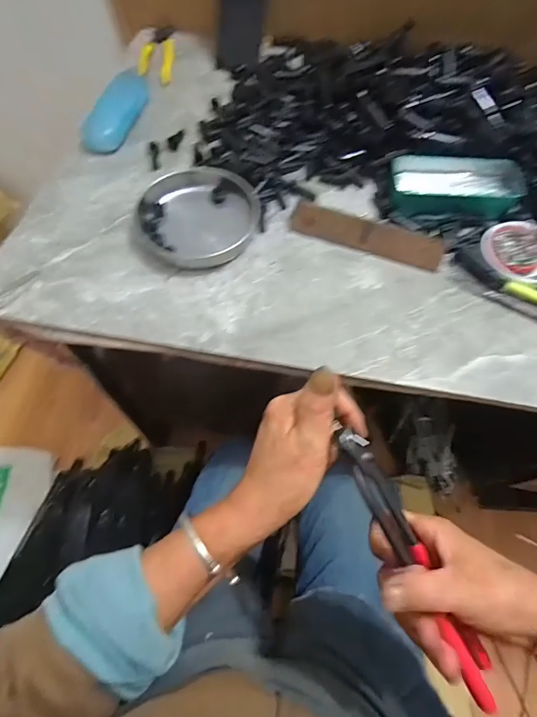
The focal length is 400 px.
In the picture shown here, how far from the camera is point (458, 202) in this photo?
0.48 meters

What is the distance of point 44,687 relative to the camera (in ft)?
0.77

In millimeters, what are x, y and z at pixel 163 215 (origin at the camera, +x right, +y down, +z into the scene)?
(-127, -173, 480)

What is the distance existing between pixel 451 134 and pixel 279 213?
0.24 meters

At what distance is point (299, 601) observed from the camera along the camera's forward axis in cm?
48.7

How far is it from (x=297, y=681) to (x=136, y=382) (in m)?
0.68

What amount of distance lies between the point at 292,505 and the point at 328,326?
21.4 centimetres

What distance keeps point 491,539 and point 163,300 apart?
1172mm

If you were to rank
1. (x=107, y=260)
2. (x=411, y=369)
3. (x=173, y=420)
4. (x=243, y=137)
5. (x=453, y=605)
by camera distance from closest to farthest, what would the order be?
1. (x=453, y=605)
2. (x=411, y=369)
3. (x=107, y=260)
4. (x=243, y=137)
5. (x=173, y=420)

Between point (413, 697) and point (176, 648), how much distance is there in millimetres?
283

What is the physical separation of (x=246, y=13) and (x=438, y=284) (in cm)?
55.3

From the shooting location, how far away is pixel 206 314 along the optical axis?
1.384 ft

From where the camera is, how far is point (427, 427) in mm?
1125

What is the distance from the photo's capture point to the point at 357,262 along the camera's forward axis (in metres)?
0.46

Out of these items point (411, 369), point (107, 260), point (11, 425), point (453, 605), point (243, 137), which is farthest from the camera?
point (11, 425)

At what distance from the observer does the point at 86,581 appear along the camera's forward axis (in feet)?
0.85

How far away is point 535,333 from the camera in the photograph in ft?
1.40

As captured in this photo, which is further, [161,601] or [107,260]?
[107,260]

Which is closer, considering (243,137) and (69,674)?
(69,674)

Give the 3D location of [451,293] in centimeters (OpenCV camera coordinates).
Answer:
(20.5, -7.3, 44.6)

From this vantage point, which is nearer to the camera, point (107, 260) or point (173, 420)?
point (107, 260)

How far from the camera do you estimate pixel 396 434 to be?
1.16 m

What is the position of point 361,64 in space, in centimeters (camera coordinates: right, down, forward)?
(15.2, -47.9, 64.6)
